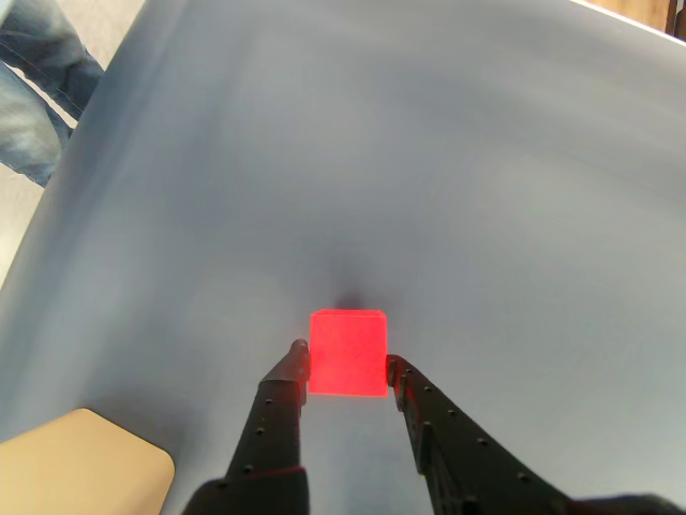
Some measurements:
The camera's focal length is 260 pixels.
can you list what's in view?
red block, black gripper, grey surface, tan object, jeans
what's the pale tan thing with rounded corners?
it's a smooth, flat-looking tan object that's partly out of frame, but i can't tell exactly what it is.
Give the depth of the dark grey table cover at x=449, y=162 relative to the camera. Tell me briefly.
About 186 millimetres.
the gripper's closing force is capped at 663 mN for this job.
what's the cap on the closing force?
663 mN
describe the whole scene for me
a black two-fingered gripper has a bright red block between its fingertips, above a smooth grey surface. a tan object with rounded corners pokes in at the bottom left. someone in blue jeans is partly visible at the top left.
